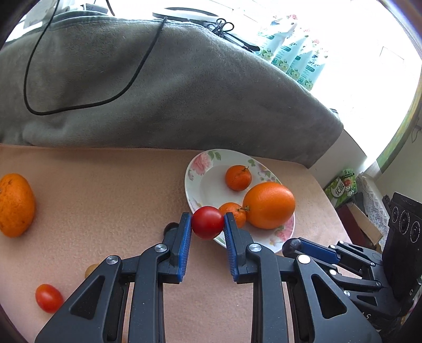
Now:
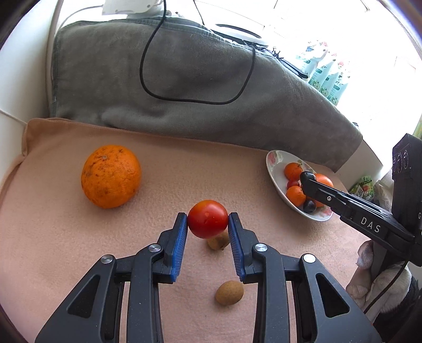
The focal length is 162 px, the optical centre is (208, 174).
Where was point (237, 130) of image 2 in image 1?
[146, 130]
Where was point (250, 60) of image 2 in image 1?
[153, 34]
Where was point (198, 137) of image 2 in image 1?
[103, 145]
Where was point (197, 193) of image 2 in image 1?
[87, 219]
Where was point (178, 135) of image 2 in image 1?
[81, 146]
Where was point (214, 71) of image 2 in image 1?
[102, 61]
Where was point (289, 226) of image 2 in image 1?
[215, 261]
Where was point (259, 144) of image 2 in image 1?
[187, 143]
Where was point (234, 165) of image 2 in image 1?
[147, 176]
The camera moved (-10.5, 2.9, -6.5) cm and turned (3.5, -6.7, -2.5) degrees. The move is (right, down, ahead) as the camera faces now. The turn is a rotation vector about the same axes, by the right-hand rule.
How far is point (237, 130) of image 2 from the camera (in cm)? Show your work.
Same point in image 1: (146, 130)
Lens distortion: too large to triangulate
Depth by eye ≈ 27.0 cm
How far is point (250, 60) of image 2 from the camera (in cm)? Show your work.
Same point in image 1: (153, 34)
Lens distortion: too large to triangulate
Depth by eye ≈ 19.9 cm
